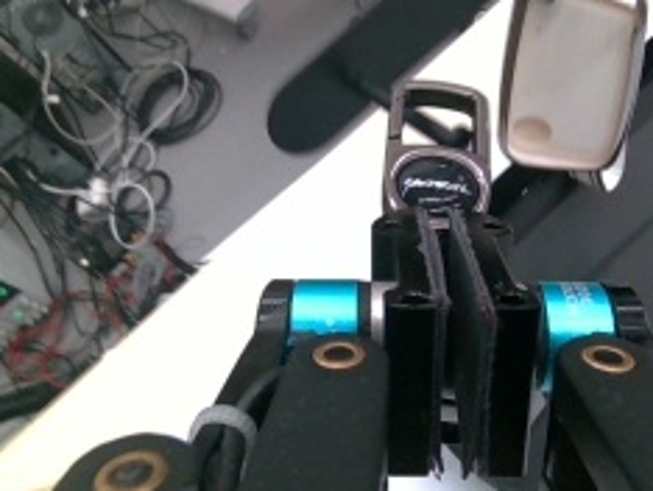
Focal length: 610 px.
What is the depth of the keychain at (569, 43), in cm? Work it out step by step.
True span ≈ 3.9 cm
Endpoints: (509, 32), (641, 56)
Span in pixels = √((641 - 509)² + (56 - 32)²) = 134 px
Depth = focal length × true span / span in pixels = 610 × 3.9 / 134 = 17.8 cm
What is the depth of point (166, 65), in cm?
147.4
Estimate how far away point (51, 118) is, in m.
1.352
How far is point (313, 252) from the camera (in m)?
0.374
